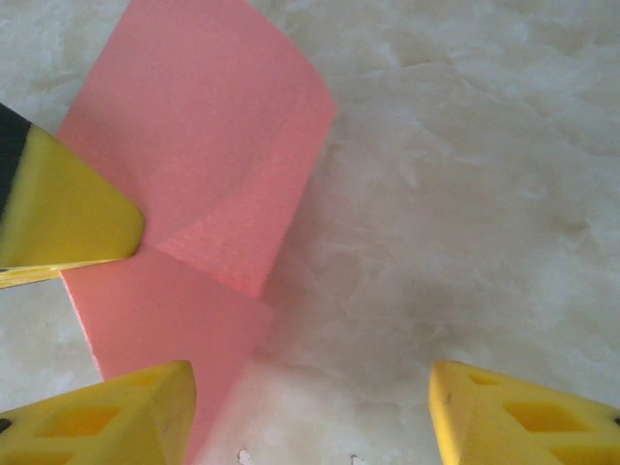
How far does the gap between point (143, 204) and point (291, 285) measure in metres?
0.098

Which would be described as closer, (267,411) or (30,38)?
(267,411)

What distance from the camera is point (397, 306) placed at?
188mm

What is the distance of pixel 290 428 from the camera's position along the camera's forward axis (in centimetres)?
17.4

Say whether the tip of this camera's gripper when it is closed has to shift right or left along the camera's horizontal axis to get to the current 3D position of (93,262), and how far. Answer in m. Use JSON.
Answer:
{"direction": "left", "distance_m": 0.060}

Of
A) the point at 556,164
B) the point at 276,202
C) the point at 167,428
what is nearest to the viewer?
the point at 167,428

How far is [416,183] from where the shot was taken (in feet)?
0.700

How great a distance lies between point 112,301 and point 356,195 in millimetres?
140

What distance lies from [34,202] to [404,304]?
155 millimetres

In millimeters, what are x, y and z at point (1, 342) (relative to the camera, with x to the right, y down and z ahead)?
(-178, 61, 217)

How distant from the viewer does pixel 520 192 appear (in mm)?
201

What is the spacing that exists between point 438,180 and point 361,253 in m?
0.060

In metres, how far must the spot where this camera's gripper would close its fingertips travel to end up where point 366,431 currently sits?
0.094

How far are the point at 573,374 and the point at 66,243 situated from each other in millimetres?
198

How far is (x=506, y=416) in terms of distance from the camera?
65 millimetres

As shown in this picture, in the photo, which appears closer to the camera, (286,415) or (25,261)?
(25,261)

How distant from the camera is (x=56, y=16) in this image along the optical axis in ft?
1.125

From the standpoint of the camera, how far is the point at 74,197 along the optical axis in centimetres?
9.7

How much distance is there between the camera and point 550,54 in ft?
0.765

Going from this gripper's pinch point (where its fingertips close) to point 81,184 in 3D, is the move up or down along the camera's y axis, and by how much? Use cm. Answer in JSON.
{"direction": "up", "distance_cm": 4.9}

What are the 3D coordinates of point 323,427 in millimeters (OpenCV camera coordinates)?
(6, 87, 172)

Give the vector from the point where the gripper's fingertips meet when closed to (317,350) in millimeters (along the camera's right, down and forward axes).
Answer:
(3, 20, 93)

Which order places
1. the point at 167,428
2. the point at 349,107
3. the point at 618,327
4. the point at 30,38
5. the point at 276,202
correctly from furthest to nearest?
the point at 30,38 → the point at 349,107 → the point at 618,327 → the point at 276,202 → the point at 167,428

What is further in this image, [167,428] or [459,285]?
[459,285]

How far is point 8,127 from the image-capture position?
0.086 metres

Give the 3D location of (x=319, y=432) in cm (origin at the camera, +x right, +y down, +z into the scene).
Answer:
(0.4, 8.8, 17.1)

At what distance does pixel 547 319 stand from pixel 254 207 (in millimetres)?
143
